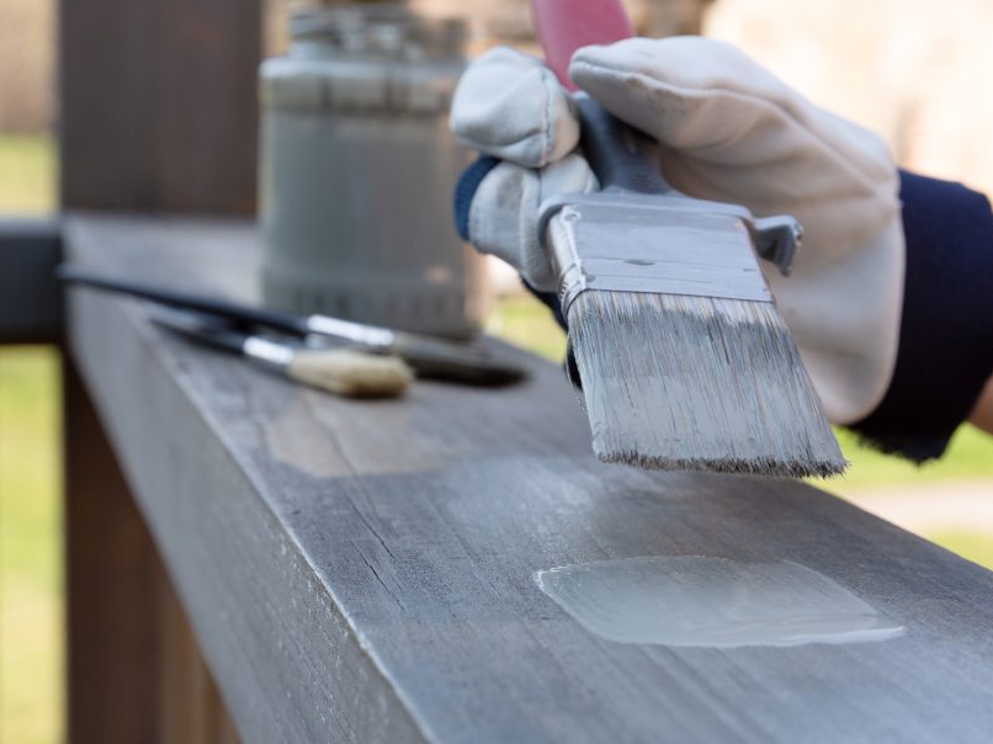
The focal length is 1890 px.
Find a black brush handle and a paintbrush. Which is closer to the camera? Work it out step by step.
Black brush handle: pixel (187, 303), depth ≈ 64.2 cm
Paintbrush: pixel (664, 275), depth ≈ 45.3 cm
Comparison: 45.3 < 64.2
Closer: paintbrush
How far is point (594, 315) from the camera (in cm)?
44.1
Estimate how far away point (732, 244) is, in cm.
46.4
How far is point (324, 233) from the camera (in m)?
0.65
